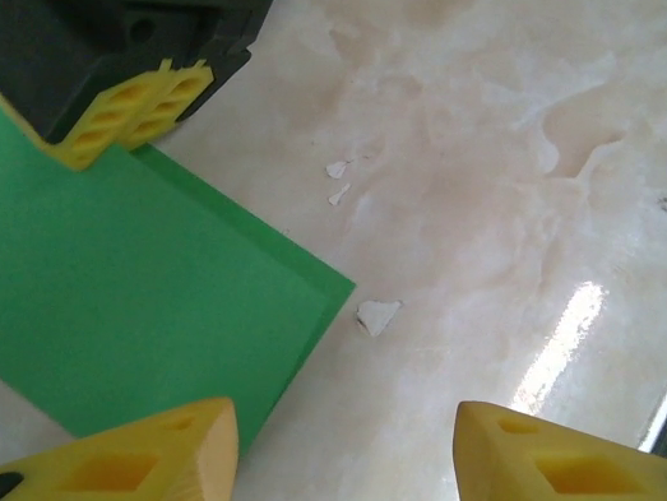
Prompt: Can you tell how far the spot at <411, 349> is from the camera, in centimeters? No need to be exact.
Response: 18 centimeters

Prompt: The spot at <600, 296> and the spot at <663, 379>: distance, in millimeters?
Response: 36 millimeters

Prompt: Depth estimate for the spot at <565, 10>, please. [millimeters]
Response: 210 millimeters

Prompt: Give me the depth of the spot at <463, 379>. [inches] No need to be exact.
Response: 7 inches

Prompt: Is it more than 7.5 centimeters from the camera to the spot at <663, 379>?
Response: yes

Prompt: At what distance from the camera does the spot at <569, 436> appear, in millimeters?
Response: 75 millimeters

